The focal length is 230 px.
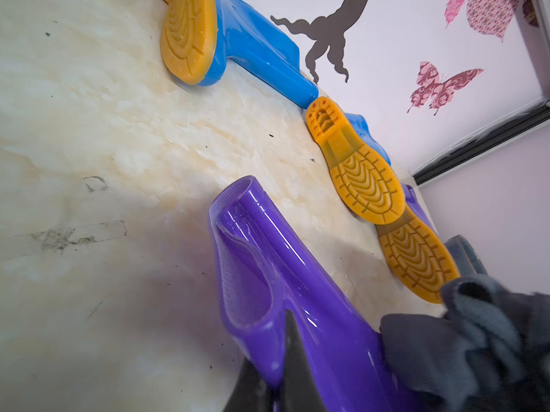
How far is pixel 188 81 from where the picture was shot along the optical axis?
233 mm

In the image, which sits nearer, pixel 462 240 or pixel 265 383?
pixel 265 383

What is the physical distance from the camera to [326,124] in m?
0.413

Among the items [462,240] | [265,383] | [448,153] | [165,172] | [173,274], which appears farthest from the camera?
[448,153]

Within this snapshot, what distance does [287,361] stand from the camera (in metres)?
0.077

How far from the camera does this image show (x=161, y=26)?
284 mm

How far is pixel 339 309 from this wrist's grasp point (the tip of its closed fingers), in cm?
11.1

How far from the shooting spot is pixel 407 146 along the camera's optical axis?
2.706 ft

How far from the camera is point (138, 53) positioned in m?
0.239

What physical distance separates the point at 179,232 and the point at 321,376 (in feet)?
0.473

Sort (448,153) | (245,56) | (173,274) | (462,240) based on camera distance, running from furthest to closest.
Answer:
(448,153)
(462,240)
(245,56)
(173,274)

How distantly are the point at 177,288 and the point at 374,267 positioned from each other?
1.005 feet

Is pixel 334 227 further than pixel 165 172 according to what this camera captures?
Yes

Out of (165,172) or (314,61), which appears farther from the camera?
(314,61)

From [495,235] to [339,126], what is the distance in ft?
2.067

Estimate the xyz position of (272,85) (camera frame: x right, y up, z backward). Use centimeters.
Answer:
(-0.5, 20.3, -40.5)

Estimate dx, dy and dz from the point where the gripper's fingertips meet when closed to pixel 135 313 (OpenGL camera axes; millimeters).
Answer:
(-86, -16, -48)

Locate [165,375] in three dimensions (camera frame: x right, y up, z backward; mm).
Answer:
(-67, -97, -142)

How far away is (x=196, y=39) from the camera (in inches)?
8.38

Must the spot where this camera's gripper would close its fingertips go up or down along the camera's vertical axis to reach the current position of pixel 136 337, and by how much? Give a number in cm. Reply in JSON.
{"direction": "down", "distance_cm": 2.7}

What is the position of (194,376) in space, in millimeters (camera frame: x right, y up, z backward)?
(-53, -104, -152)

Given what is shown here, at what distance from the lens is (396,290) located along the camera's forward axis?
383 millimetres

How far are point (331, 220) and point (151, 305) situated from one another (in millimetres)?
259

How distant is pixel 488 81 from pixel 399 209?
2.006 ft

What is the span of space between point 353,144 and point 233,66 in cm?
22.9

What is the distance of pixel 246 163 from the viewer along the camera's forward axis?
0.909 ft

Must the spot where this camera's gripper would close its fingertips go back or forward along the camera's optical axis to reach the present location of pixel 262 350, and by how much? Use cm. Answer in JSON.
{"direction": "back", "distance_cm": 3.0}
